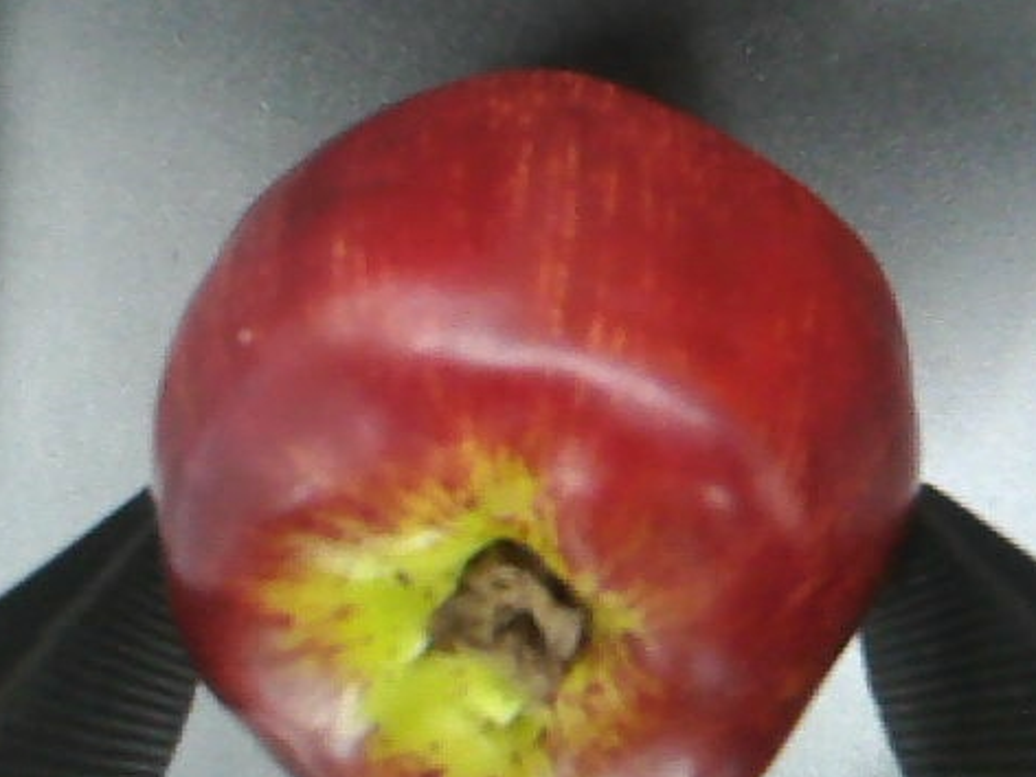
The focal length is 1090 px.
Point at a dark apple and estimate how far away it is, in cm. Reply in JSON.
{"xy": [536, 424], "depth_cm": 8.5}
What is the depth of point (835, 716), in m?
0.19
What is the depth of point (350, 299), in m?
0.09
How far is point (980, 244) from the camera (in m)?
0.15
